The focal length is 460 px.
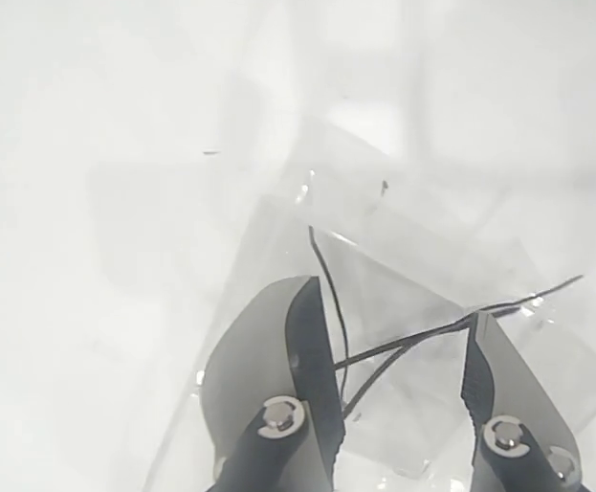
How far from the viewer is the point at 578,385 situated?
0.139 metres

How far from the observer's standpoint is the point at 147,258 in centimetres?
15.1

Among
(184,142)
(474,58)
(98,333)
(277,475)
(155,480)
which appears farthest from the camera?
(155,480)

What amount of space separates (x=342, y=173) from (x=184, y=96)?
45 millimetres

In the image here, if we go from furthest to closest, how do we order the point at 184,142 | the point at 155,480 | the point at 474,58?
the point at 155,480 > the point at 184,142 > the point at 474,58

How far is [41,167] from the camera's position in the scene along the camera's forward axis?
148mm

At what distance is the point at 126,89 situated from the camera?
0.447 ft

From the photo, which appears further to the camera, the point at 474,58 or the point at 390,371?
the point at 390,371

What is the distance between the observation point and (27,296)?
0.164m

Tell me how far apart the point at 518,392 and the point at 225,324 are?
96 millimetres

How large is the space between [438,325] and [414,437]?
48 mm

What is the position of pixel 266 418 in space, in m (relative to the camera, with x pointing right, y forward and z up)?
(-0.007, 0.087, -0.033)

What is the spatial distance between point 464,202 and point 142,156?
90 millimetres

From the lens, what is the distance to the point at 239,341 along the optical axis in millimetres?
115

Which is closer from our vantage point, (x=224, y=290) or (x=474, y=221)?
(x=474, y=221)

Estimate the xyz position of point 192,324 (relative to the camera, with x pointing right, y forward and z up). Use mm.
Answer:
(-34, 156, -25)

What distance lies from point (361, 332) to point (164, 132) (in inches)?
3.13

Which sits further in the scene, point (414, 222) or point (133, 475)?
point (133, 475)

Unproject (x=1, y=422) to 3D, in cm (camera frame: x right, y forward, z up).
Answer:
(-11.2, 18.5, -6.7)

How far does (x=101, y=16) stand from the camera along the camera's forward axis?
0.132 m

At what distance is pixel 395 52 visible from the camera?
12.0cm

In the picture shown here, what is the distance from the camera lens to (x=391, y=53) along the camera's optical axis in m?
0.120
